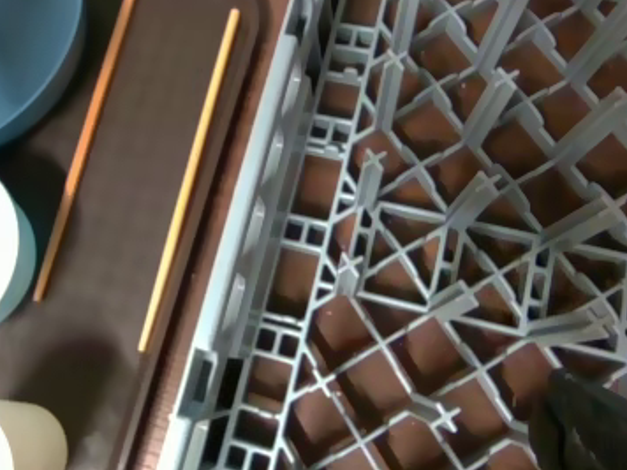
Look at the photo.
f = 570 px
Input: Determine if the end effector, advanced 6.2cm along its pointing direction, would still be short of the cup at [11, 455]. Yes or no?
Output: yes
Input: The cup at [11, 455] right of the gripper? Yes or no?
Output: no
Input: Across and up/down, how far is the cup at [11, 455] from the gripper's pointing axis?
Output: 11.1cm left, 14.5cm down
